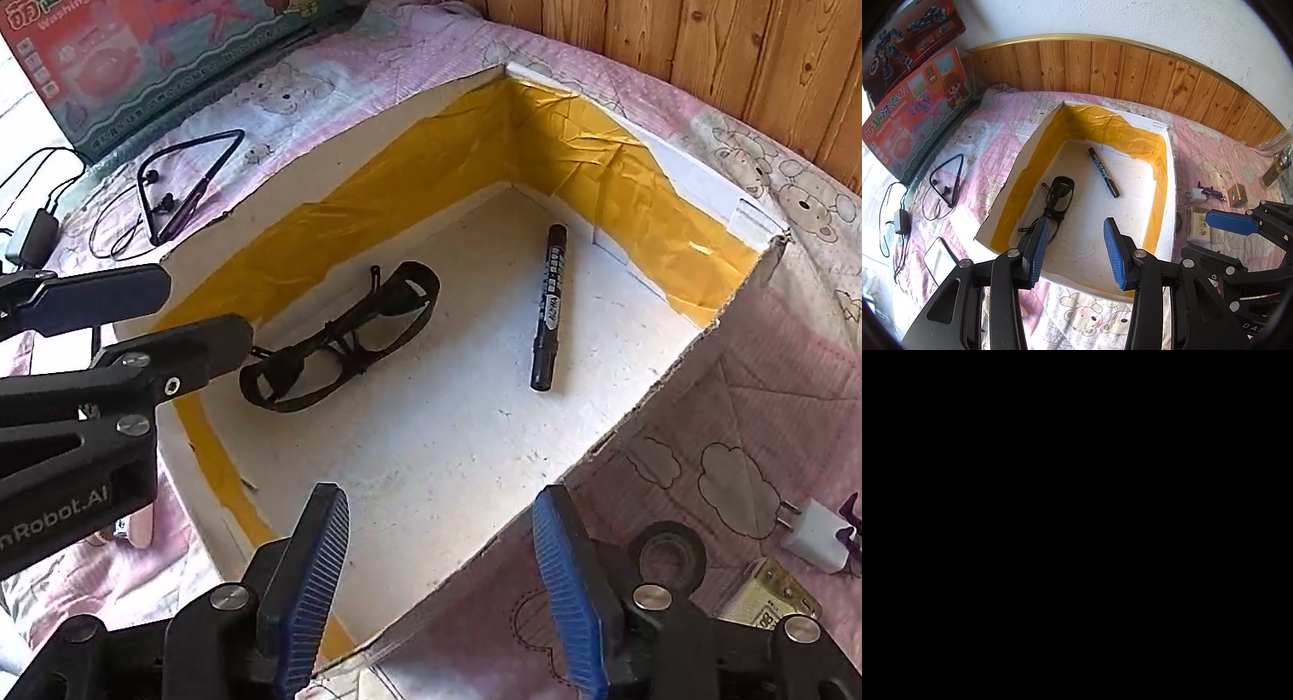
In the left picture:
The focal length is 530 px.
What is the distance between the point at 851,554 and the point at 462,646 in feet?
0.777

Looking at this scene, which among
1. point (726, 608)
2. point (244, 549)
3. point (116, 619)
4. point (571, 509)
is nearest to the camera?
point (571, 509)

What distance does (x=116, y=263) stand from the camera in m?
0.444

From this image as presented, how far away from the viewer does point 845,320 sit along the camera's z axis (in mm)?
314

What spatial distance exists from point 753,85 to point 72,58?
78.9cm

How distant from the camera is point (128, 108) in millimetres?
576

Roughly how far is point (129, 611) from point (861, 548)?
45.7 cm

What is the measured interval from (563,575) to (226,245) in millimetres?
268

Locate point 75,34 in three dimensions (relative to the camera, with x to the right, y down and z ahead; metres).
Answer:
(-0.449, -0.402, 0.457)

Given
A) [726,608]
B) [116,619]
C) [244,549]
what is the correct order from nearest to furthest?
[244,549]
[726,608]
[116,619]

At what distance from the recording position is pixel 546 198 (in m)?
0.388

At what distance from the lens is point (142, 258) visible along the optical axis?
1.441 feet

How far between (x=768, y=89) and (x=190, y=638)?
58.2cm

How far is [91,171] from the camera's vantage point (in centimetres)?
53.2

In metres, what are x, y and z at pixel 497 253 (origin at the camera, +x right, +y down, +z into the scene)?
(0.049, -0.071, 0.383)

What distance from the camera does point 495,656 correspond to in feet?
0.800

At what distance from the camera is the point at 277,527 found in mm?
295

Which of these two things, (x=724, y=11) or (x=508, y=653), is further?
(x=724, y=11)

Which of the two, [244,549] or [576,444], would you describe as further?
[576,444]

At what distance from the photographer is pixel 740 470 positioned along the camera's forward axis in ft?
0.908

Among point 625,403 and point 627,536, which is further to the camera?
point 625,403

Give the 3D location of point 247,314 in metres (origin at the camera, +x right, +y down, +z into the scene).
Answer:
(-0.122, -0.024, 0.333)

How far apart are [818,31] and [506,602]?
1.724 feet
